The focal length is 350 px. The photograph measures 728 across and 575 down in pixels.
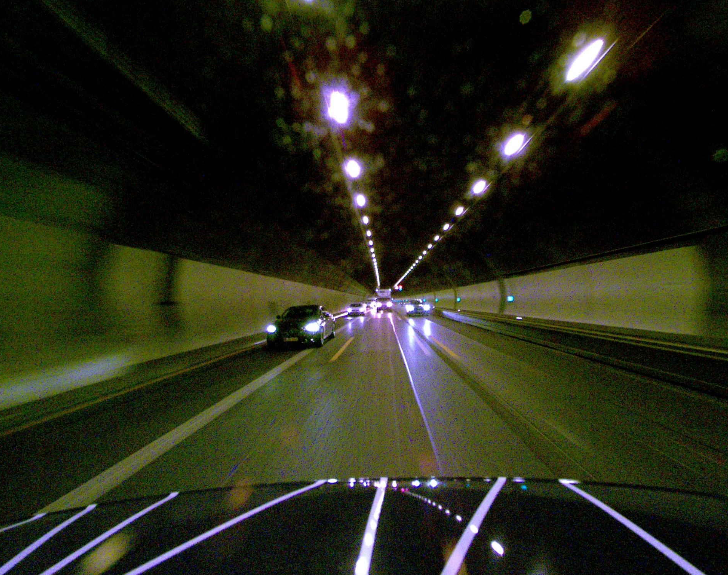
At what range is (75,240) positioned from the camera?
7.15 metres

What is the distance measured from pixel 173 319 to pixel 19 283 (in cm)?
511

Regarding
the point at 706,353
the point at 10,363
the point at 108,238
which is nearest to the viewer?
the point at 10,363

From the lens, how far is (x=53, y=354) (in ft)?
21.7

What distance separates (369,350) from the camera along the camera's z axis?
11475 mm

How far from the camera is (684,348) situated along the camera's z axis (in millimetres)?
9248

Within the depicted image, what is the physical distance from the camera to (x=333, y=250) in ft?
97.5

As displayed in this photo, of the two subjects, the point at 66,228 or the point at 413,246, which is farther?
the point at 413,246

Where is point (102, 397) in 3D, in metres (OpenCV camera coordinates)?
(-4.72, 2.01, 6.60)

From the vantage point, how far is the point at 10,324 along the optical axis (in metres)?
6.02

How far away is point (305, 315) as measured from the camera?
1531cm

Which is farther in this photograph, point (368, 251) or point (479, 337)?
point (368, 251)

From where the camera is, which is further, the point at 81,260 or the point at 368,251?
the point at 368,251

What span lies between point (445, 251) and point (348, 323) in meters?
16.9

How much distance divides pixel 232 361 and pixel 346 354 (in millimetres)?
3348

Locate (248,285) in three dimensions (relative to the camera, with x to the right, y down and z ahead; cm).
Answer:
(-543, -8, 1713)

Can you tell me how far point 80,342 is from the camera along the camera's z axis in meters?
7.18

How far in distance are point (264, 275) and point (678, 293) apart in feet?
58.3

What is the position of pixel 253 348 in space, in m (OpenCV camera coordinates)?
(-4.01, 2.24, 13.02)

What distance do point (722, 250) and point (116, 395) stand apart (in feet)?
51.9

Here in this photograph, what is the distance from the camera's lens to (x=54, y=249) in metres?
6.74

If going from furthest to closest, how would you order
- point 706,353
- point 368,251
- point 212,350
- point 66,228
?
point 368,251, point 212,350, point 706,353, point 66,228

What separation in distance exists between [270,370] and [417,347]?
513cm
